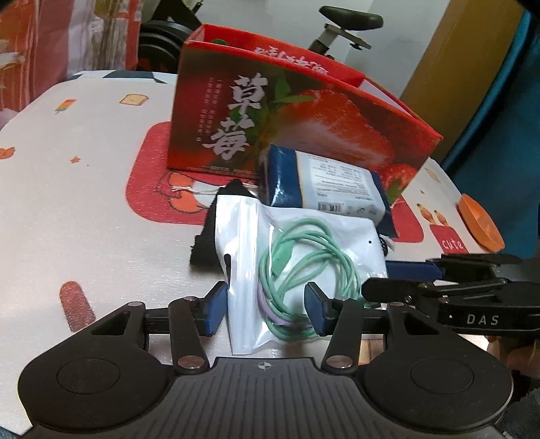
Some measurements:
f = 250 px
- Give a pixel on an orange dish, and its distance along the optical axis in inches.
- (479, 223), 15.1 inches
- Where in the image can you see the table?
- (84, 236)
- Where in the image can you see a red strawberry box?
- (287, 114)
